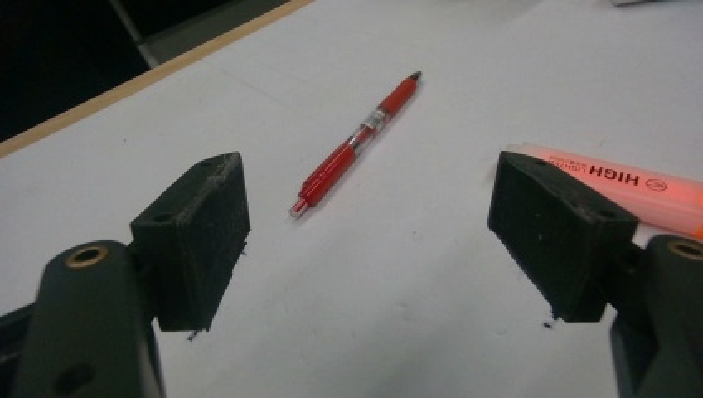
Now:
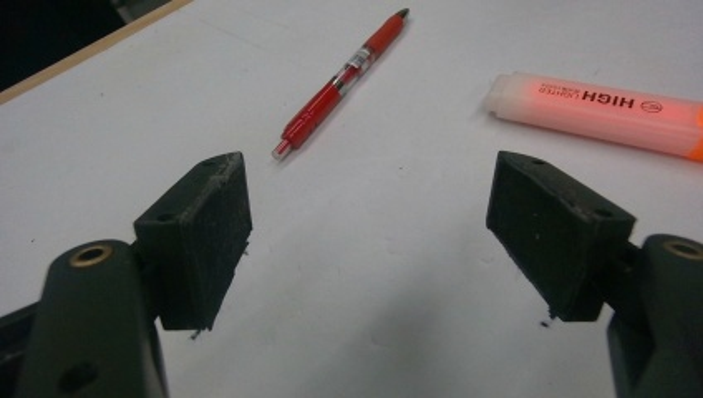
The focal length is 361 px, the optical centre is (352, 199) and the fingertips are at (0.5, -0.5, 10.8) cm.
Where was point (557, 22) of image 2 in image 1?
[562, 92]
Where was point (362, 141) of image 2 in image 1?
[376, 202]
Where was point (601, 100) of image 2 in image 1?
[607, 175]
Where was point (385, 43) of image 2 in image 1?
[399, 105]
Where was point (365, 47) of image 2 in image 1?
[380, 108]
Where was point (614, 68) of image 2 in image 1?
[618, 141]
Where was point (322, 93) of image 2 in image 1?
[338, 153]
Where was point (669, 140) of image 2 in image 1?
[674, 218]
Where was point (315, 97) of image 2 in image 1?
[332, 156]
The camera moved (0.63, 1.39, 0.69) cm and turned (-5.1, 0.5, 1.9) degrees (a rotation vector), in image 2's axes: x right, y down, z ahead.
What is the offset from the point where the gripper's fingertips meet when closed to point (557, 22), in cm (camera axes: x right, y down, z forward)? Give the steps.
Match in image 1: (562, 92)
Lens distortion: small
Corrected for the turn = (562, 92) rotated by (5.1, -0.5, -1.9) degrees = (560, 50)
Disparity in y = 50 - 22 = 28 px
Pixels from centre = 50 - 199 = -149 px
Depth = (focal length * move down - pixels from centre * move ahead) / disparity = (361 * 1.39 - (-149) * 0.69) / 28 = (501.79 - (-102.81)) / 28 = 604.6 / 28 = 21.6 cm
Right of the camera ~ 12.5 cm
Down from the camera ~ -10.7 cm
From the fingertips = (right, down, depth) - fingertips = (12.5, -10.7, 21.6) - (0.5, -0.5, 10.8) = (12.0, -10.2, 10.8) cm
Between the fingers? no
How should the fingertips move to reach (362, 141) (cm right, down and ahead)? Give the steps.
Match in image 1: (376, 202)
Lens distortion: small
Corrected for the turn = (376, 202) rotated by (5.1, -0.5, -1.9) degrees = (372, 169)
Disparity in y = 169 - 141 = 28 px
Pixels from centre = 169 - 199 = -30 px
Depth = (focal length * move down - pixels from centre * move ahead) / disparity = (361 * 1.39 - (-30) * 0.69) / 28 = (501.79 - (-20.7)) / 28 = 522.49 / 28 = 18.7 cm
Right of the camera = (x - centre x) * depth / focal length = (362 - 352) * 18.7 / 361 = 0.5 cm
Down from the camera = (y - centre y) * depth / focal length = (141 - 199) * 18.7 / 361 = -3.0 cm
From the fingertips = (right, down, depth) - fingertips = (0.5, -3.0, 18.7) - (0.5, -0.5, 10.8) = (0.0, -2.5, 7.9) cm
Between the fingers? no
